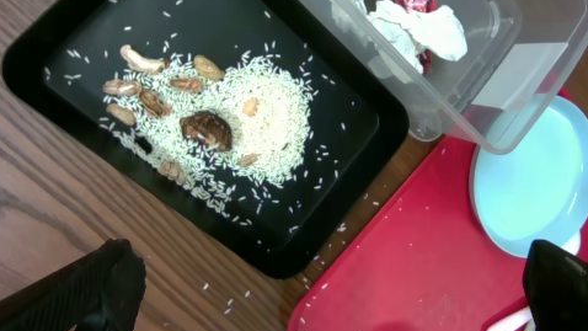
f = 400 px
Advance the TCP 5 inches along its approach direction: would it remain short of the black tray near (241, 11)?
yes

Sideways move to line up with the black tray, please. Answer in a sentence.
To line the gripper up with the black tray, it needs to move 3.1 inches to the left.

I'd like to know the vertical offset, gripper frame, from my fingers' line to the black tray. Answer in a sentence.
In the tool frame, the up-or-down offset from the tool line to the black tray is 0.2 inches up.

